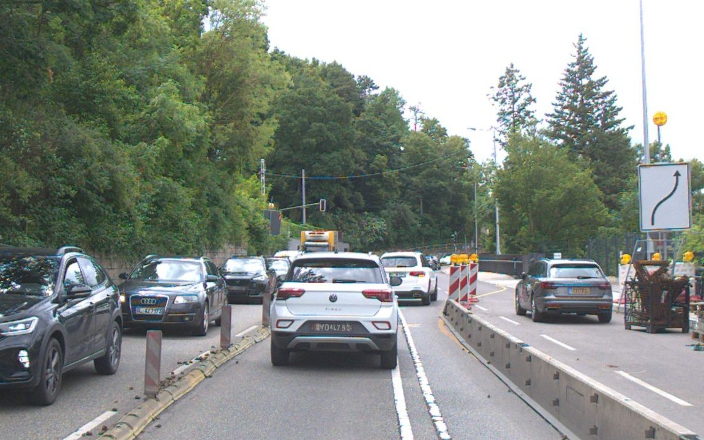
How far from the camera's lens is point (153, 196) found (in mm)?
30907

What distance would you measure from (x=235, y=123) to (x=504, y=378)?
36075 mm

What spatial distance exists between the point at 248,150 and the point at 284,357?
122 ft

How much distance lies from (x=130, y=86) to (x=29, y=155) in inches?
598

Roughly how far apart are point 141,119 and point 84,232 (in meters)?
9.21

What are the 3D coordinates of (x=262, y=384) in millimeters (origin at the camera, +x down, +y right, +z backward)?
(1890, -1076, -11846)

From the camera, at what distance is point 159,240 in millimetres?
33970

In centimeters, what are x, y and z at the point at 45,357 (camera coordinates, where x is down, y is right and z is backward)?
(128, -300, -952)

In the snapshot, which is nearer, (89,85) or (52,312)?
(52,312)

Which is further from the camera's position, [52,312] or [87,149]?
[87,149]

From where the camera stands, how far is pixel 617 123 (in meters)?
80.5

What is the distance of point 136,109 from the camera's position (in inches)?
1462

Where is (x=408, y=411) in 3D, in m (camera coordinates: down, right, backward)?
(1.86, 0.57, -10.05)

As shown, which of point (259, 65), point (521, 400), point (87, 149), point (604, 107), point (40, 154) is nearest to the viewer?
point (521, 400)

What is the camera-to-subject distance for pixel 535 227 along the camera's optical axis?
62655mm

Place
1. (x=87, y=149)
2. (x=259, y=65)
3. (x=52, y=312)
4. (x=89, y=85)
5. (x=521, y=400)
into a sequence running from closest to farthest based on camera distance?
(x=52, y=312)
(x=521, y=400)
(x=87, y=149)
(x=89, y=85)
(x=259, y=65)

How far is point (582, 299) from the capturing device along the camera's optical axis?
22.6m

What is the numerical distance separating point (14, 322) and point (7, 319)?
0.23 ft

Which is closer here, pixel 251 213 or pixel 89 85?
pixel 89 85

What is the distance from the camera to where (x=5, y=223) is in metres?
21.5

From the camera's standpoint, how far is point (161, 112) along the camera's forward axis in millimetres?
32150

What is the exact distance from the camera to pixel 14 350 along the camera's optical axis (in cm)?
934

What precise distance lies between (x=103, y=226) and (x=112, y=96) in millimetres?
7153
